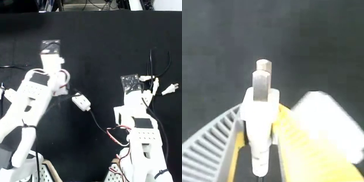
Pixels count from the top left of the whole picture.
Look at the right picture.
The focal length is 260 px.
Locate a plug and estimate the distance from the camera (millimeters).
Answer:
(262,96), 115 millimeters

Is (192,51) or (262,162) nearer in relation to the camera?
(262,162)

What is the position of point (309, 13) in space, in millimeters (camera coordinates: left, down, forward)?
(-25, -54, 183)

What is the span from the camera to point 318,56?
0.616 ft

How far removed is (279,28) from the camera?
181mm

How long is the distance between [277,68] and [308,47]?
2.6cm

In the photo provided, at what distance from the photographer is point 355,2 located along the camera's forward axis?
0.186 m

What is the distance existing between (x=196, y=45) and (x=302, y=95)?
0.267ft

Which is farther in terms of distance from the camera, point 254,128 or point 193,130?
point 193,130

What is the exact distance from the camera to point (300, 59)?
18.6 centimetres

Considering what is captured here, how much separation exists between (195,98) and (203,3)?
0.065 metres

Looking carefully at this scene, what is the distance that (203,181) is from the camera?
0.268 ft

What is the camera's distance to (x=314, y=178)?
0.276ft

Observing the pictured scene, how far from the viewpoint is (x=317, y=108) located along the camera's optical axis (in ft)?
0.580

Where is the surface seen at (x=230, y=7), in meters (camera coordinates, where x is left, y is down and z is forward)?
(0.029, -0.056, 0.175)

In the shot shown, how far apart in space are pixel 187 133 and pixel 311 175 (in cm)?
12.0

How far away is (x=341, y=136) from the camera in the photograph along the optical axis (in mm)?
180
